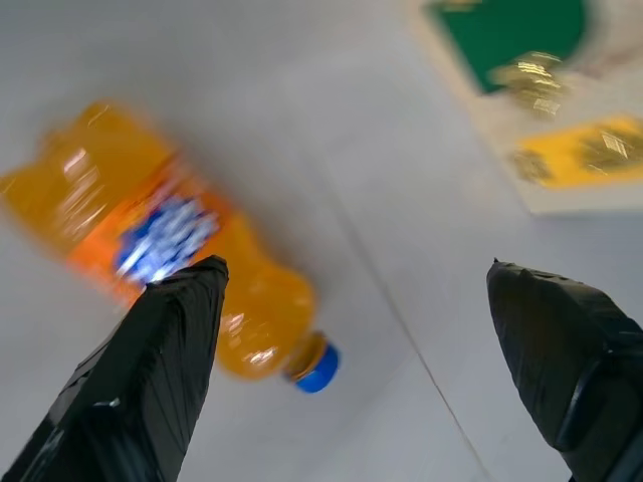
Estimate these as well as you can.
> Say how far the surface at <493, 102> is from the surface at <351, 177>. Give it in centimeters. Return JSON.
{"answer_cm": 10.6}
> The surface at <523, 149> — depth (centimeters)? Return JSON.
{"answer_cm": 25.7}
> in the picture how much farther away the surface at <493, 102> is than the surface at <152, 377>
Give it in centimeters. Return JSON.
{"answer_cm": 18.4}
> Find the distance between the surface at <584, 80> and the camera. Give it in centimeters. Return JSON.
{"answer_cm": 20.0}
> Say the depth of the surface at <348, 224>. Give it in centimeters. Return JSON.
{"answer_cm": 22.1}
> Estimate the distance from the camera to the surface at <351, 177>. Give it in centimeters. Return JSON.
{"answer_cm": 22.2}
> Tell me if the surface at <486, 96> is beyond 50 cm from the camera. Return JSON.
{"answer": false}
